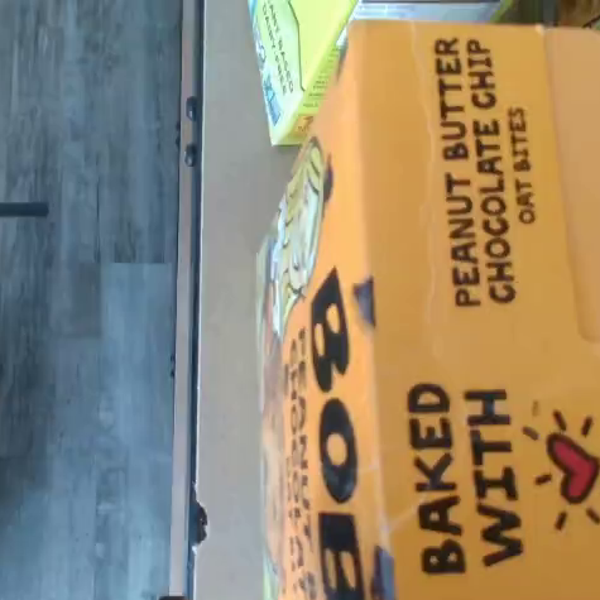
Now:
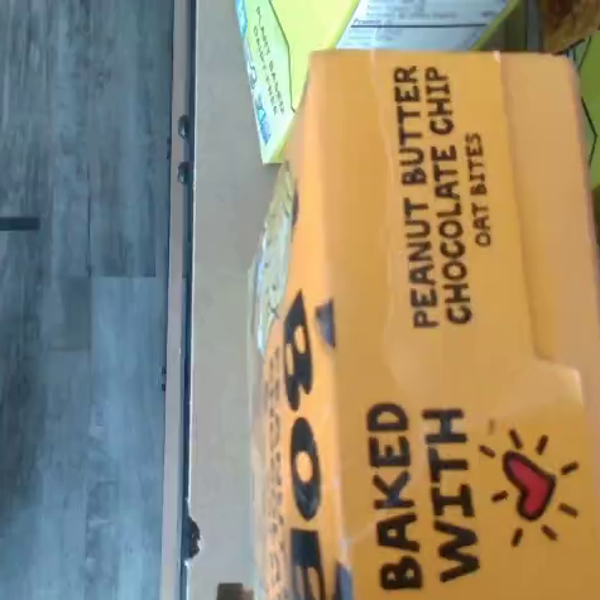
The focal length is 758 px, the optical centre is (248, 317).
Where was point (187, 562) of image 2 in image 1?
[194, 547]
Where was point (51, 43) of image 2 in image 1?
[59, 27]
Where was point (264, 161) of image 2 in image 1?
[273, 142]
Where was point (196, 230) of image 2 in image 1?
[203, 213]
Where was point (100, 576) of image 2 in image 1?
[110, 562]
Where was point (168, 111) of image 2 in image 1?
[177, 95]
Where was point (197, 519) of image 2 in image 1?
[204, 504]
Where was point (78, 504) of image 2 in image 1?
[88, 490]
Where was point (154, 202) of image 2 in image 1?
[163, 188]
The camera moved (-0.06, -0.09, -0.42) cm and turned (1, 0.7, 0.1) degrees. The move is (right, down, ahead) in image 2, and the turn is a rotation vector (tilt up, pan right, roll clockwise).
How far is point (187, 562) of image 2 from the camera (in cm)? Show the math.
Match in image 1: (194, 547)
Lens distortion: small
Without the rotation = (194, 547) rotated by (-1, -0.7, -0.1) degrees = (185, 562)
Disparity in x = 185 - 187 = -2 px, too small to triangulate
Depth by eye ~ 26.0 cm
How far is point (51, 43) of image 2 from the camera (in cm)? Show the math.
Match in image 1: (59, 27)
Lens distortion: small
Without the rotation = (59, 27) rotated by (-1, -0.7, -0.1) degrees = (50, 42)
Disparity in x = 50 - 51 = -1 px, too small to triangulate
Depth by eye ~ 106.9 cm
